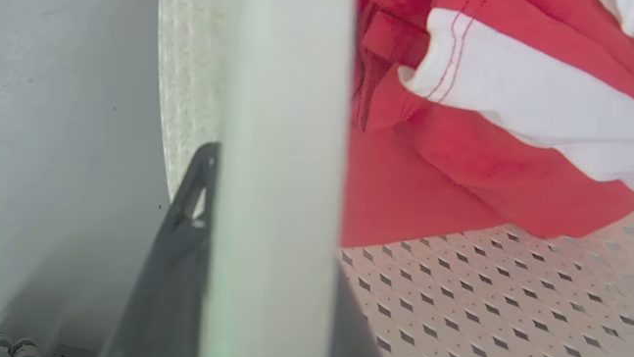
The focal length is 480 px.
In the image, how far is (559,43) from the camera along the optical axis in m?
0.185

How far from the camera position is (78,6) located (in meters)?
0.339

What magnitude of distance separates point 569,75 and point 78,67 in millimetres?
329

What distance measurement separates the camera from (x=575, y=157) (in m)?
0.212

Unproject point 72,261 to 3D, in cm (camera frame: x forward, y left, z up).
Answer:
(39.8, 20.9, -7.2)

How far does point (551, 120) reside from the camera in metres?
0.197

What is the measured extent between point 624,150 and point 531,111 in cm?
4.6

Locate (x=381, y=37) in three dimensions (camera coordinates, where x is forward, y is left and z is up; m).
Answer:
(0.215, -0.029, 0.063)

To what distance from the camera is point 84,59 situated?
35.2 centimetres

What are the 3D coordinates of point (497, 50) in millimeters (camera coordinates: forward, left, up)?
(181, -65, 47)

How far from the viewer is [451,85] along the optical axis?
0.185 metres

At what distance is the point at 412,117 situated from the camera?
23.9 cm

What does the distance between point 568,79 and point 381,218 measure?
11.7 centimetres

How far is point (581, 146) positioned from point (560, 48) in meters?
0.045

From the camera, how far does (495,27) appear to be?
0.178 meters

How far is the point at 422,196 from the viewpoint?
0.902ft
